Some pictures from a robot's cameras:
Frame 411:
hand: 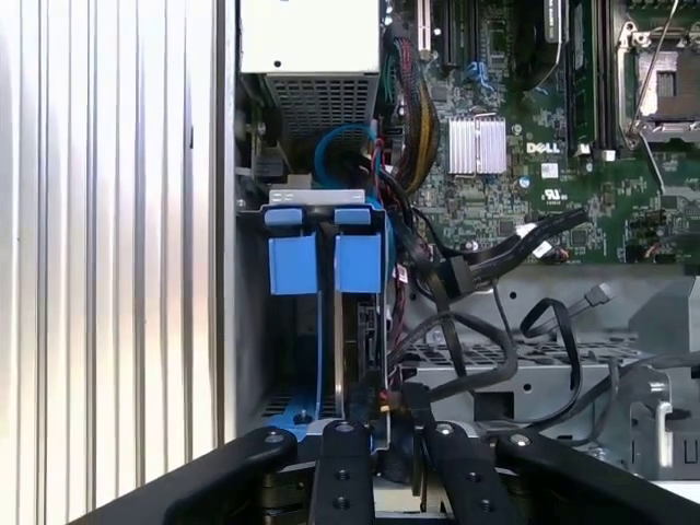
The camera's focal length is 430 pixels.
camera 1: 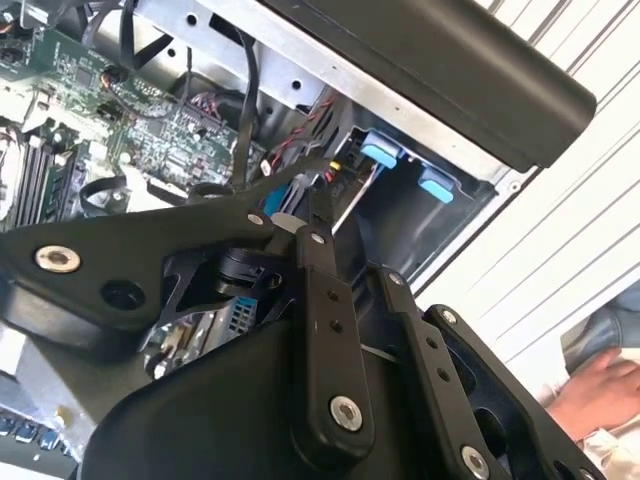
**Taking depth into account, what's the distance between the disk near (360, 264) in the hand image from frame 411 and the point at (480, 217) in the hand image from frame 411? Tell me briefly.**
Best guess: 6.8 inches.

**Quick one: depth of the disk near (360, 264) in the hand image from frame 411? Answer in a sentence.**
It's roughly 7.8 inches from the lens.

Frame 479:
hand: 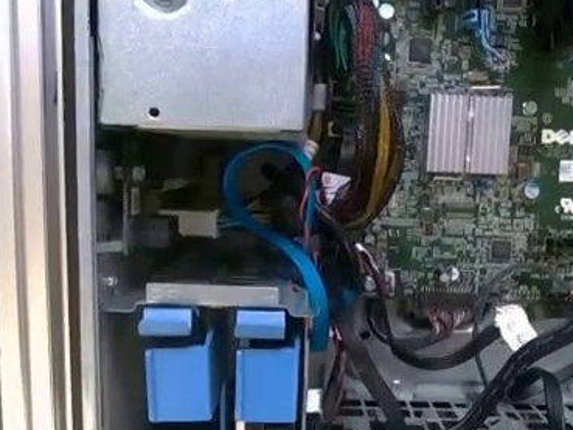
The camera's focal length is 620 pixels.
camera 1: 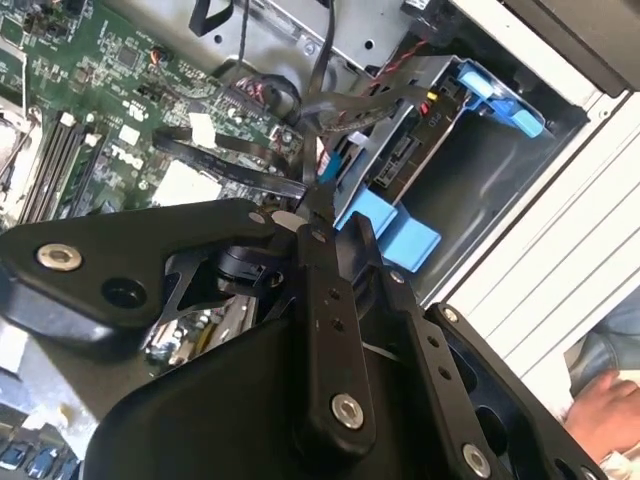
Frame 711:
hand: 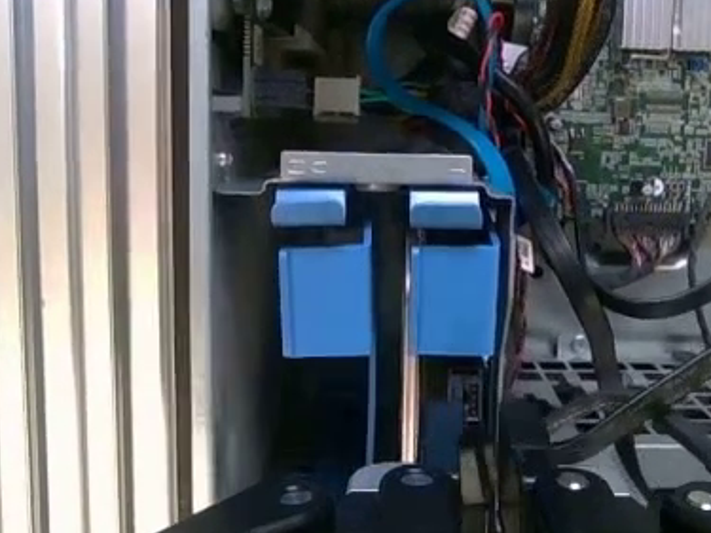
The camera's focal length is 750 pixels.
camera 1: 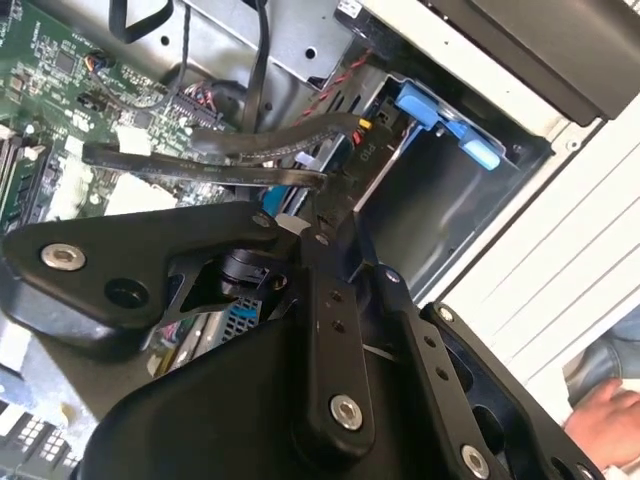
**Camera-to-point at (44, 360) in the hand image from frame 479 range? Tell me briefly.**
Somewhere near 14.5 inches.

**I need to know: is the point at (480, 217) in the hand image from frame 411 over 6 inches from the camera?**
yes

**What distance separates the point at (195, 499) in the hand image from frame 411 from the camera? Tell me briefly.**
Maybe 3.3 inches.

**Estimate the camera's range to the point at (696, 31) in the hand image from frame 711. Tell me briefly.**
Looks like 11.1 inches.

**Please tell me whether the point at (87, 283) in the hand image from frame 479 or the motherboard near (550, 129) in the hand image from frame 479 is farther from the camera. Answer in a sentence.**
The motherboard near (550, 129) in the hand image from frame 479 is further away.

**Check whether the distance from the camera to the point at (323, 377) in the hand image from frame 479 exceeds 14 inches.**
no

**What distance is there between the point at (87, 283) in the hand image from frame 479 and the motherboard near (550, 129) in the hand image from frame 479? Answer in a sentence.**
It comes to 9.9 inches.

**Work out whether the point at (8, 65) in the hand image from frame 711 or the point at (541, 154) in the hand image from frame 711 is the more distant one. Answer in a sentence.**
The point at (8, 65) in the hand image from frame 711 is farther.

